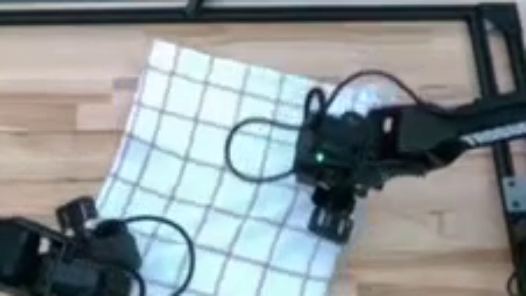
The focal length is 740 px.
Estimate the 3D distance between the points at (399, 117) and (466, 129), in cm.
9.2
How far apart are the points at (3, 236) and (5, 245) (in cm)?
1.0
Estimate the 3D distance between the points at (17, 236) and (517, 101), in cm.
53.7
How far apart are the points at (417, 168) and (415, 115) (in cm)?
6.0
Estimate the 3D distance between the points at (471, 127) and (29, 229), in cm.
48.5
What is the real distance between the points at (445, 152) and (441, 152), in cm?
0.6
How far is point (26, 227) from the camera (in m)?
0.81
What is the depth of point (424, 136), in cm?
81.4
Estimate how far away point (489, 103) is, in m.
0.76
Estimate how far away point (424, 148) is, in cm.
80.7
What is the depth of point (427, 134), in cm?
81.3
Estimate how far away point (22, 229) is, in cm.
80.9
